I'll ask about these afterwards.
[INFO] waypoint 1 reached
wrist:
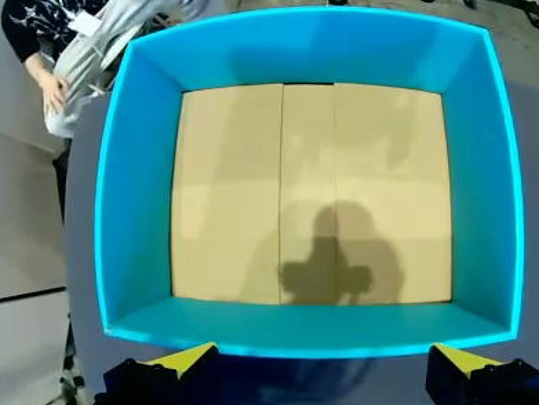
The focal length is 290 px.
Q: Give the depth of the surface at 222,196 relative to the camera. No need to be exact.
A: about 359 mm
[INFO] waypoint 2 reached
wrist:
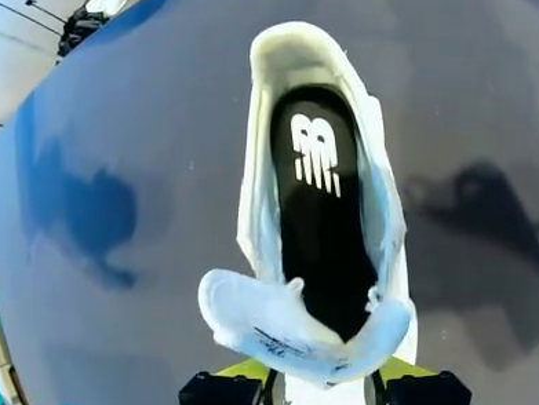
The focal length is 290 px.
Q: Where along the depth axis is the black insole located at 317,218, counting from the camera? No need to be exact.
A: about 192 mm
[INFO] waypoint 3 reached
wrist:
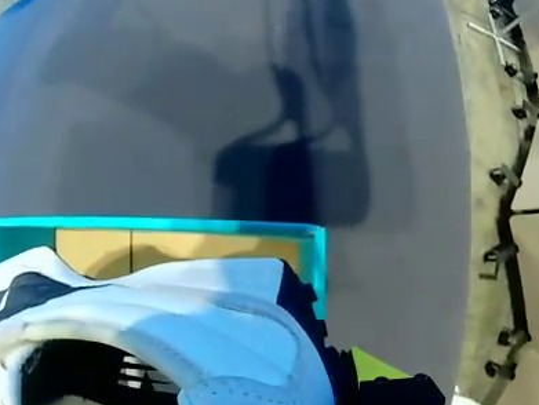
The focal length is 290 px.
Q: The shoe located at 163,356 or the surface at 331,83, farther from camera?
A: the surface at 331,83
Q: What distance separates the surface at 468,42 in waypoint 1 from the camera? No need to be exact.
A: about 212 mm
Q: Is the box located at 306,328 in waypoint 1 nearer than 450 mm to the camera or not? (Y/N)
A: Y
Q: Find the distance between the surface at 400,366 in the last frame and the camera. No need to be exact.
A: about 314 mm
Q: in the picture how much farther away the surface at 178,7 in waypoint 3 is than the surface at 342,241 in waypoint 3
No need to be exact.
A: about 51 mm
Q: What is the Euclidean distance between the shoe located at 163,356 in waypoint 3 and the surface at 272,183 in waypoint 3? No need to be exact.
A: about 293 mm
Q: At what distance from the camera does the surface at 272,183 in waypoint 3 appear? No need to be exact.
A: about 348 mm
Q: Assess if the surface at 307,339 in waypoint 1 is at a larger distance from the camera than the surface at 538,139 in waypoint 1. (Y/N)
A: N
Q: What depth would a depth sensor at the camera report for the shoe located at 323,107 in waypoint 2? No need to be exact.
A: about 194 mm
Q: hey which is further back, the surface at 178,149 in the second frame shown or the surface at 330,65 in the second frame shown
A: the surface at 178,149 in the second frame shown
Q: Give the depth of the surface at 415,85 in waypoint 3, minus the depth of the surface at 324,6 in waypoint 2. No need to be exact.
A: 112 mm
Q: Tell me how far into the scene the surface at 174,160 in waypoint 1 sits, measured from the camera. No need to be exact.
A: about 378 mm
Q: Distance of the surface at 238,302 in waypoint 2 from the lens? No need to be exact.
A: about 99 mm
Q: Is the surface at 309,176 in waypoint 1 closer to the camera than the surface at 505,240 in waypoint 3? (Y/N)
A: Y
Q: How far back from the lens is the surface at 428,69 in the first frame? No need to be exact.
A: about 282 mm
